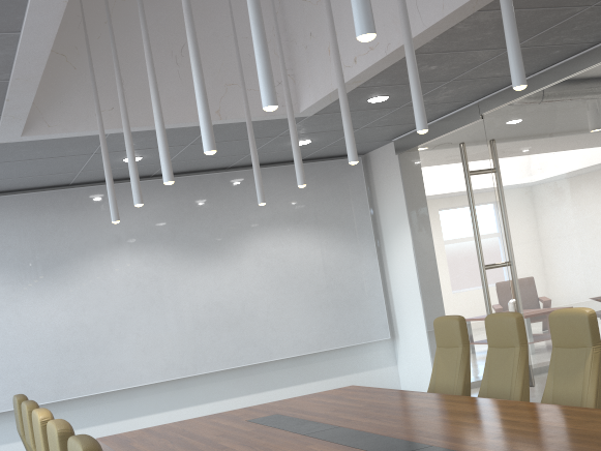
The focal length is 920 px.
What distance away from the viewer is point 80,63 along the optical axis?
8184 millimetres

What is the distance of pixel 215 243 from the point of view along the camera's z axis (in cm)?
1154

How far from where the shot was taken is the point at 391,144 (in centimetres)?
1190

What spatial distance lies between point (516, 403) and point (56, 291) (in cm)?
663

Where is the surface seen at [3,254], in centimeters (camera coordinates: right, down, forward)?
(-344, 34, 1060)

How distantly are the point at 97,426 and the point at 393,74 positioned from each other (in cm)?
576

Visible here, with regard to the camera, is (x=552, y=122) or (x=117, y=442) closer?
(x=117, y=442)

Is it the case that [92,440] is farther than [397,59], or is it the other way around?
[397,59]

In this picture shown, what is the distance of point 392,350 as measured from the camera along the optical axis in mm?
12469

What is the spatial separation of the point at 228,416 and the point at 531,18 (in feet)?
12.6

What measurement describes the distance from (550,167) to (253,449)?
4726 mm

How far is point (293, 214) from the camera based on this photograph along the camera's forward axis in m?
12.0

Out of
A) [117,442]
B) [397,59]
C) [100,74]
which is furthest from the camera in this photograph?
[100,74]

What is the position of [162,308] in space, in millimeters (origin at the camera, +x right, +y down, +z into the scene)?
(-1686, 1022, 11195)

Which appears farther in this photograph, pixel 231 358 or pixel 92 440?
pixel 231 358

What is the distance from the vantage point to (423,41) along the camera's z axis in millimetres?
6933

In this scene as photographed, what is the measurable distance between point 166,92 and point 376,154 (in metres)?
4.50

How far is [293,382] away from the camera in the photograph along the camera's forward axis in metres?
11.9

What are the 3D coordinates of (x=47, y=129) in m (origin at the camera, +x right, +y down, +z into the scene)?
(-2.20, -0.83, 8.01)

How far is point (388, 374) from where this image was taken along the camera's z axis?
40.7 feet

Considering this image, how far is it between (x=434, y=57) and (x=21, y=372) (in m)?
6.06

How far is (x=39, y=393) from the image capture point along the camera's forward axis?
415 inches

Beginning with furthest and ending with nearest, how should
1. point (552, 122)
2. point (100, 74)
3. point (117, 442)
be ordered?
point (552, 122) > point (100, 74) > point (117, 442)
